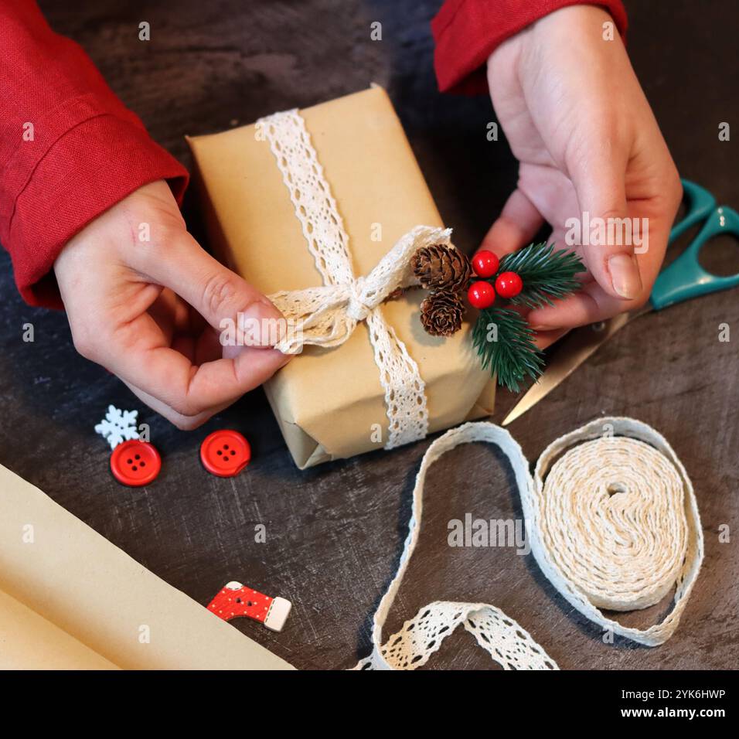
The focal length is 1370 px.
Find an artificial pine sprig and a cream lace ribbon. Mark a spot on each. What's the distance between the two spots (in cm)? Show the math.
Artificial pine sprig: at (491, 286), depth ~ 55.5 cm
Cream lace ribbon: at (572, 538), depth ~ 57.5 cm
Gap in the image plane ~ 11.1 cm
Depth gap = 57.5 - 55.5 = 2.0 cm
Total distance = sqrt(gap in the image plane**2 + depth gap**2) = sqrt(11.1**2 + 2.0**2) = 11.3 cm
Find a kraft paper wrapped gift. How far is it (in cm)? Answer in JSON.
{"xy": [284, 261], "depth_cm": 57.2}
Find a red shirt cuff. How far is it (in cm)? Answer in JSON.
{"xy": [73, 186], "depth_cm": 54.1}
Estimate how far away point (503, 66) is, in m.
0.599
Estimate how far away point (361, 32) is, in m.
0.673
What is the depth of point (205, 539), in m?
0.588
